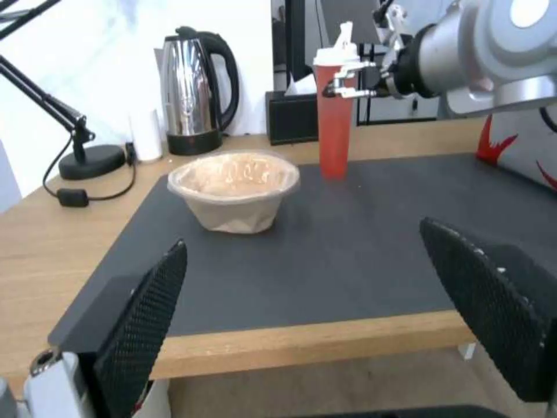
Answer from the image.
distance from camera to the surface at (216,262)? -> 402 millimeters.
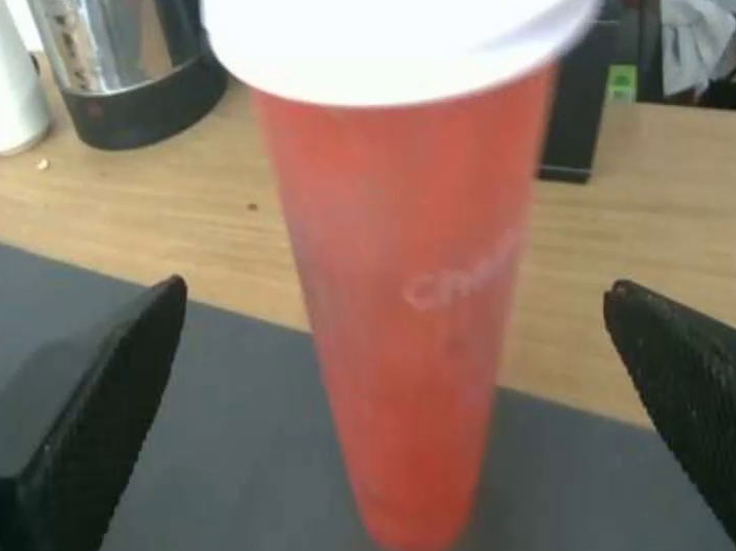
distance from camera to the surface at (722,81)? -> 1674 millimeters.
